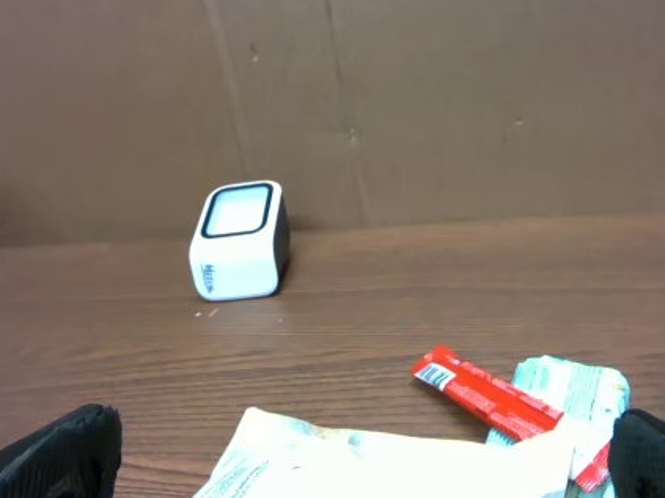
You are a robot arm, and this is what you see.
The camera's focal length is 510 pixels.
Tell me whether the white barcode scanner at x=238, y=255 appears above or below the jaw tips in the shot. above
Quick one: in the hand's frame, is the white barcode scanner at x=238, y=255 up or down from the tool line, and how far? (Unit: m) 0.15 metres down
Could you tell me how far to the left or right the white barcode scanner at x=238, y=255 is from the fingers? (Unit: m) 0.13 metres to the left
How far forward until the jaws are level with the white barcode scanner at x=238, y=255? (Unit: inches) about 15 inches
